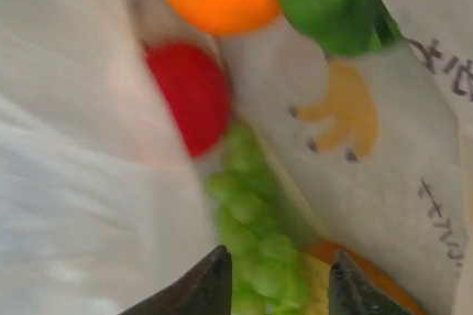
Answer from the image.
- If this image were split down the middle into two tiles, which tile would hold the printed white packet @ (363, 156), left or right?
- right
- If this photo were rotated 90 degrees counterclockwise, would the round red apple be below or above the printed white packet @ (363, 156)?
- below
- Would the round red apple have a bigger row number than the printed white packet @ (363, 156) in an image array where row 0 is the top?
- no
